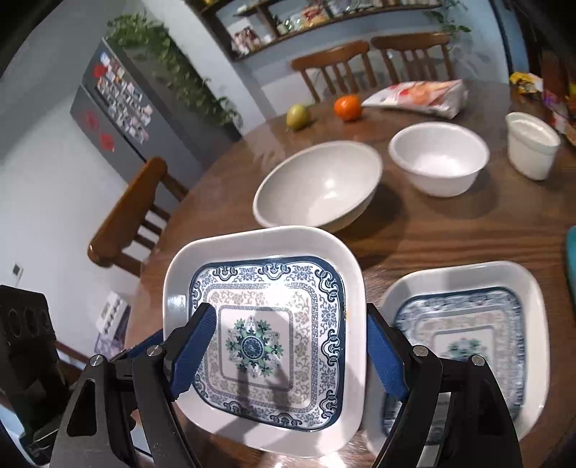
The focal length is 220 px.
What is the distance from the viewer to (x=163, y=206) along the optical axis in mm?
1403

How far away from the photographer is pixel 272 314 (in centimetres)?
13.6

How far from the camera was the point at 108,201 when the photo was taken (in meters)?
1.33

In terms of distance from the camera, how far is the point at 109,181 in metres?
1.33

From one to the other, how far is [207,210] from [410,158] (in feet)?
1.22

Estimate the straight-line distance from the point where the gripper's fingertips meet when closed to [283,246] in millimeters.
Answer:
38

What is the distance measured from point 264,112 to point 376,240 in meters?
1.40

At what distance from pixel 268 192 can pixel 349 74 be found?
1.11 m

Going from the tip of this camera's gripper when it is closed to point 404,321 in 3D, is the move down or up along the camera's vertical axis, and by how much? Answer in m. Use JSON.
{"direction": "down", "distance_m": 0.020}

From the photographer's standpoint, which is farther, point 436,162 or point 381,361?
point 436,162

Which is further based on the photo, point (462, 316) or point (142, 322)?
point (142, 322)

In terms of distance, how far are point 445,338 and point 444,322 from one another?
0.042ft

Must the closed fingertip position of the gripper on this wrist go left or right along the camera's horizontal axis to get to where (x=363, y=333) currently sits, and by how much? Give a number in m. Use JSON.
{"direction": "right", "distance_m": 0.037}

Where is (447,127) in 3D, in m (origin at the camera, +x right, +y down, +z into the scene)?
(0.196, -0.144, 0.187)

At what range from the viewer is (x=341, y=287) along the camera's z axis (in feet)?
0.40

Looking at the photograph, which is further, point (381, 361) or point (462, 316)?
point (462, 316)

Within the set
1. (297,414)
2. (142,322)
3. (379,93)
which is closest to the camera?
(297,414)

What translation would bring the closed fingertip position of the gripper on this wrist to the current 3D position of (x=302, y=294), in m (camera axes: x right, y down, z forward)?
(0.009, -0.008, 0.002)

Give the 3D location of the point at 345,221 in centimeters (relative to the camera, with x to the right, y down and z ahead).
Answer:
(5.1, -2.2, 18.5)

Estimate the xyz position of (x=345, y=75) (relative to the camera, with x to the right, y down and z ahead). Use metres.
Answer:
(0.329, -0.950, 0.936)

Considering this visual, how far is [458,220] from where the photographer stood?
17.2 centimetres

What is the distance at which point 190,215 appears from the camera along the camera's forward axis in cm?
45.6

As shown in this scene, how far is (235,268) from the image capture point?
0.15m

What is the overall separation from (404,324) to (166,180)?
2.472ft

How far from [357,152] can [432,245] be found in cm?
12.6

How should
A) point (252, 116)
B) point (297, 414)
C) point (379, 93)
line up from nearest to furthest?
point (297, 414) → point (379, 93) → point (252, 116)

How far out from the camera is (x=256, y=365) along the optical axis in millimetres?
131
